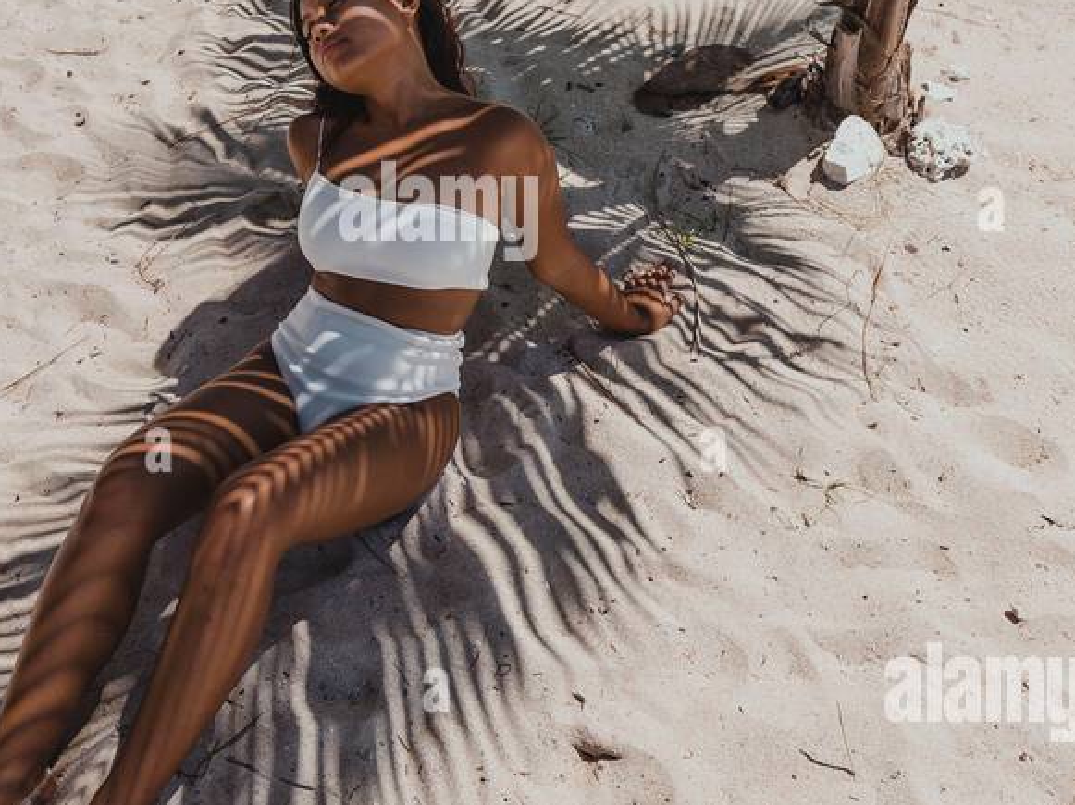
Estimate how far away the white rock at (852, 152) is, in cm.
340.2
